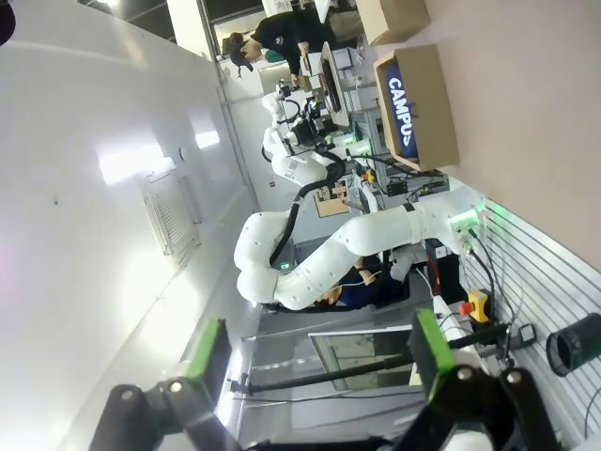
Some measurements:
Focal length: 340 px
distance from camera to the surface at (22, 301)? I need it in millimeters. Roughly 1258 mm.
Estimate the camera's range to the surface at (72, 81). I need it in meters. Roughly 1.868 m.
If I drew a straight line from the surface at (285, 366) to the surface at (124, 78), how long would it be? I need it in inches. Roughly 136.3 in.
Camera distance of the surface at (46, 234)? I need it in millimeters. Roughly 1530 mm.
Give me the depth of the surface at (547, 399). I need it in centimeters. Roughly 56.0 cm.
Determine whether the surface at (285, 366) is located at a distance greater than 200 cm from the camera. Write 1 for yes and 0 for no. 1
